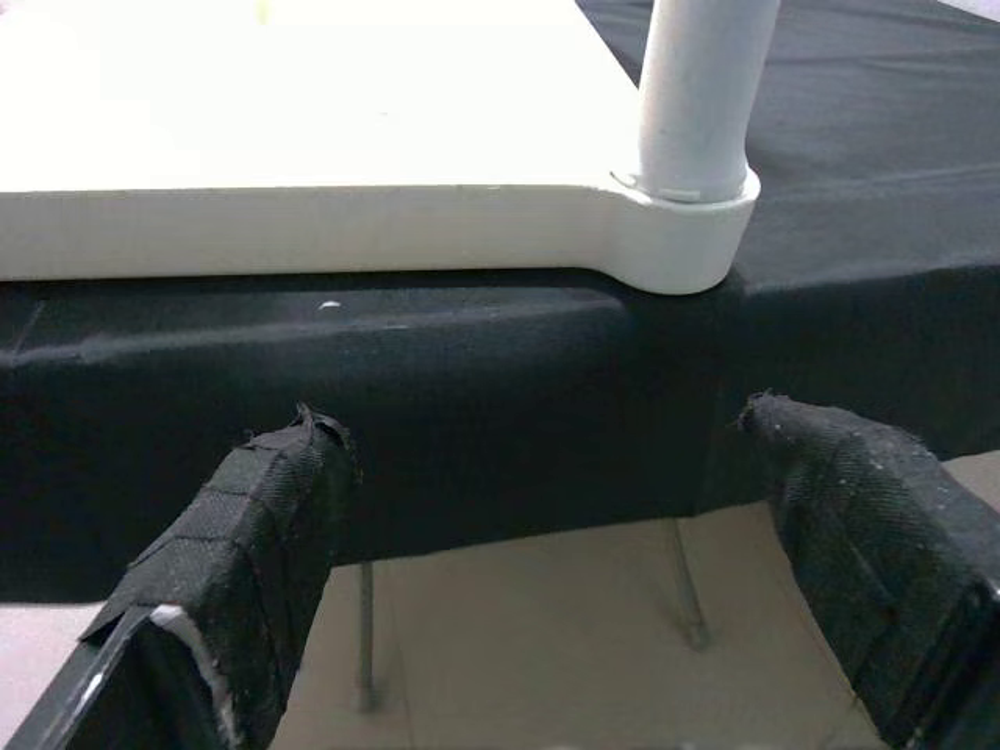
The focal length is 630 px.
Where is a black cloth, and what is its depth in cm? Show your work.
Pixel: (891, 546)
Opposite edges: (828, 409), (968, 690)
Apparent size = sqrt((968 - 828)**2 + (690 - 409)**2) = 314 px
Actual size ~ 3.8 cm
Distance = focal length * actual size / apparent size = 630 * 3.8 / 314 = 7.6 cm
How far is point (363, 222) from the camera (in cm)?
20.7
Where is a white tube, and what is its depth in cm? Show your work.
Pixel: (707, 47)
Opposite edges: (640, 84), (752, 105)
Apparent size = sqrt((752 - 640)**2 + (105 - 84)**2) = 114 px
Actual size ~ 3.2 cm
Distance = focal length * actual size / apparent size = 630 * 3.2 / 114 = 17.7 cm
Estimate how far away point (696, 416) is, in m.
0.23
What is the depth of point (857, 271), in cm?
23.4
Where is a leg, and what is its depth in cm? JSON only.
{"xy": [696, 632], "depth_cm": 85.5}
